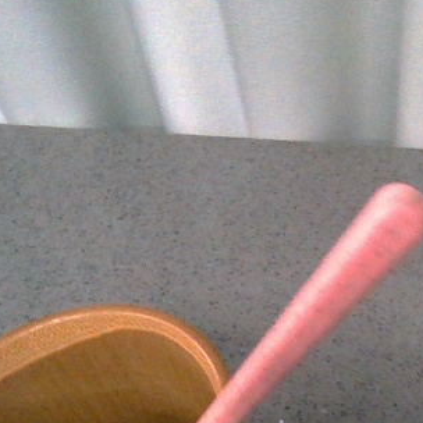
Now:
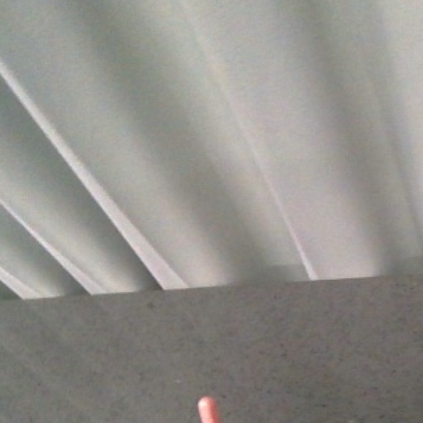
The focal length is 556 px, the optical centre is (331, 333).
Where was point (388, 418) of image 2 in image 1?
[37, 281]
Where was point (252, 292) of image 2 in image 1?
out of view
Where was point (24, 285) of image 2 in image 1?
out of view
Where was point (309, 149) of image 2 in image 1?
out of view
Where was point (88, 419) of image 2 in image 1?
out of view
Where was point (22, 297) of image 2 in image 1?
out of view
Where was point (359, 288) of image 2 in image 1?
[57, 139]
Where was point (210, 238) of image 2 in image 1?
out of view
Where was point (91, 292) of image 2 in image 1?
out of view
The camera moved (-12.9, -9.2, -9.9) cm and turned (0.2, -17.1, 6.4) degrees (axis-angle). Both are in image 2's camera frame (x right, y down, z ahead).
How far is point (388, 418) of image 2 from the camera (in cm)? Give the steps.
In image 1: (37, 281)
Lens distortion: small
Without the rotation = (37, 281) rotated by (-0.2, 17.1, -6.4) degrees = (222, 309)
Shift in x = 222 − 388 = -166 px
Pixels from centre = 222 − 331 = -109 px
Depth = (focal length × move right − pixels from centre × move ahead) ÷ shift = (556 × (-12.9) − (-109) × (-9.9)) ÷ (-166) = (-7172.4 − 1079.1) ÷ (-166) = -8251.5 ÷ (-166) = 49.7 cm
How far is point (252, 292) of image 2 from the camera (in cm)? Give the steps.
In image 1: out of view, so can't triangulate
Estimated depth ≈ 64.8 cm
